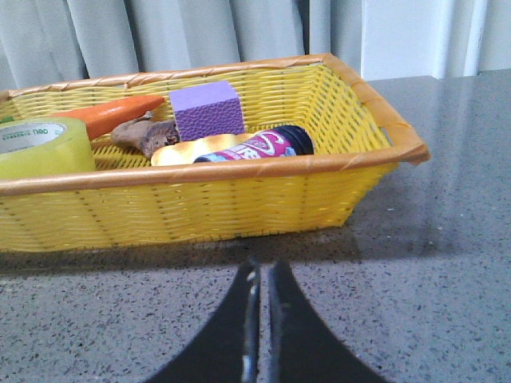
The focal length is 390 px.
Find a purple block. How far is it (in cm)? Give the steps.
Pixel: (208, 108)
Endpoints: (175, 117), (241, 105)
Apparent size = √((241 − 175)² + (117 − 105)²) = 67 px
Real size ≈ 5.9 cm
Distance = focal length × real size ÷ apparent size = 390 × 5.9 ÷ 67 = 34.3 cm
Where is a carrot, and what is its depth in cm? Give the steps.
Pixel: (101, 117)
Endpoints: (107, 102), (113, 129)
Apparent size = √((113 − 107)² + (129 − 102)²) = 28 px
Real size ≈ 2.9 cm
Distance = focal length × real size ÷ apparent size = 390 × 2.9 ÷ 28 = 40.4 cm
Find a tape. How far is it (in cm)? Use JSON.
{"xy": [46, 145], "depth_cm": 30.2}
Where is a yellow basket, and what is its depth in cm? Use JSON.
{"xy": [130, 203], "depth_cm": 21.5}
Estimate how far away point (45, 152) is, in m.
0.30
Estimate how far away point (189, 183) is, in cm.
19.8
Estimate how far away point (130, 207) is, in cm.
21.9
